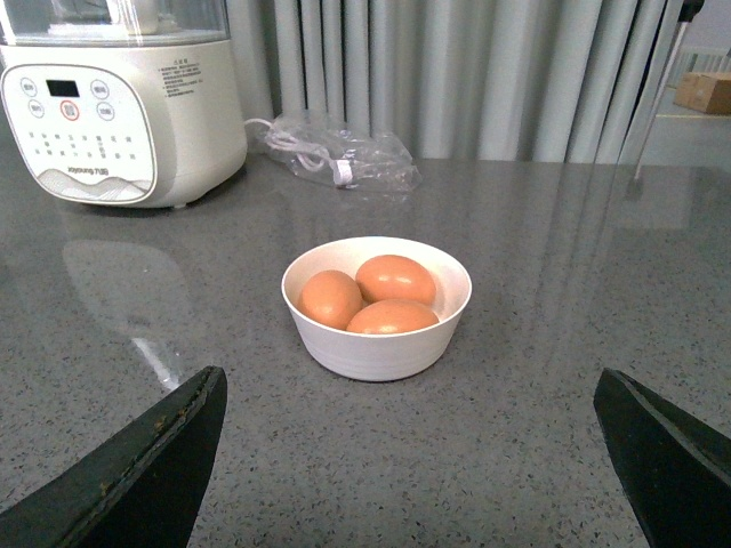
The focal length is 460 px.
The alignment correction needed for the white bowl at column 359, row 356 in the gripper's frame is 1.2 cm left and 9.3 cm down.
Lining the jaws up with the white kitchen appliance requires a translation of 23.3 cm left and 0.8 cm up.
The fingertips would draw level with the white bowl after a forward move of 12.1 cm.
